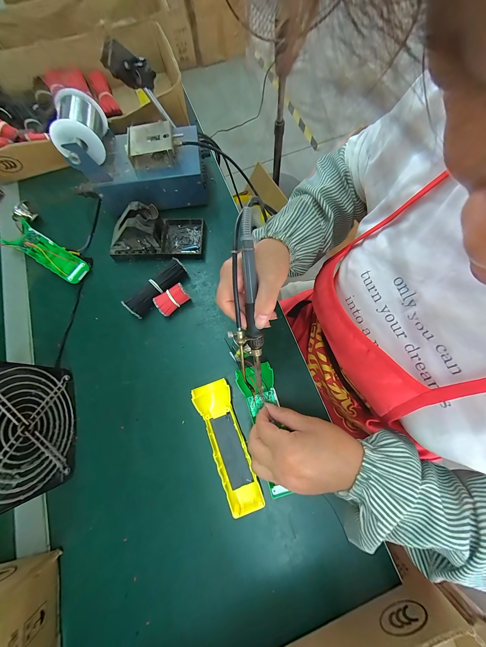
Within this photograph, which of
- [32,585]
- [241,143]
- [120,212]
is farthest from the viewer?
[241,143]

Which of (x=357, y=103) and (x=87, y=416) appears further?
(x=357, y=103)

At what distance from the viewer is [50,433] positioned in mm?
277

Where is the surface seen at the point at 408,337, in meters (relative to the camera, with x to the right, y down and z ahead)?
(0.160, 0.013, 0.218)

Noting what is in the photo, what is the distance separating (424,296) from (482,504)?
0.631ft

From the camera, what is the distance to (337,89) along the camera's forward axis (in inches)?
60.01

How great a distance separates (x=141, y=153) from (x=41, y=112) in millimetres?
347

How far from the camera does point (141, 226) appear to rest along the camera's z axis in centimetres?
34.3

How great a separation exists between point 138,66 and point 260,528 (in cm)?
64.2

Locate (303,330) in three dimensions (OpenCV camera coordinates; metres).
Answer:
(0.125, 0.015, 0.466)

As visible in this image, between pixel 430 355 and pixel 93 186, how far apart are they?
50.2cm

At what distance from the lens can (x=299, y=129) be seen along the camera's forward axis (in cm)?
182.4

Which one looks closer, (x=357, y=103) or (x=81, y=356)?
(x=81, y=356)

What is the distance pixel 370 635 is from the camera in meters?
0.221

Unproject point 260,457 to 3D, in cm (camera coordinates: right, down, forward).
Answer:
(1.9, 14.4, 24.2)

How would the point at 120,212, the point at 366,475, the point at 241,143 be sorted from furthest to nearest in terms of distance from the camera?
the point at 241,143 > the point at 120,212 > the point at 366,475

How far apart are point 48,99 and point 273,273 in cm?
61.9

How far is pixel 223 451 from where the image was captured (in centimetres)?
29.9

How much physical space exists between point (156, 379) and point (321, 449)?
0.240 metres

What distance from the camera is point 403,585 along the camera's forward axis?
0.256 meters

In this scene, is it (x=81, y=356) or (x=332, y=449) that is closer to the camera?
(x=332, y=449)

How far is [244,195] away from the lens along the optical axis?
2.972ft

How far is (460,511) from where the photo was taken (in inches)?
7.78
